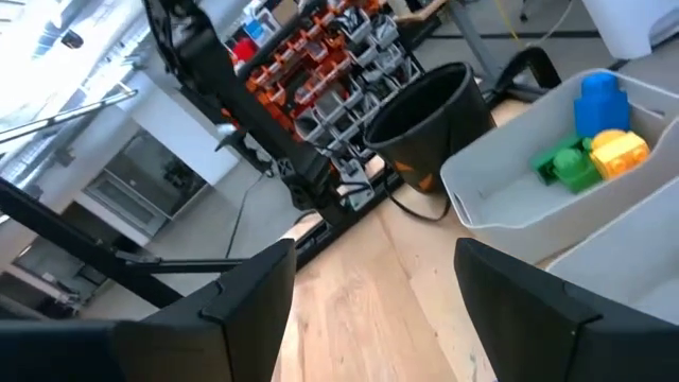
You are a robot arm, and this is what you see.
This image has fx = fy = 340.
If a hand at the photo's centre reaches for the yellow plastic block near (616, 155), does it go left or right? Right.
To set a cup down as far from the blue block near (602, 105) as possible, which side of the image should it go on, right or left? Left.
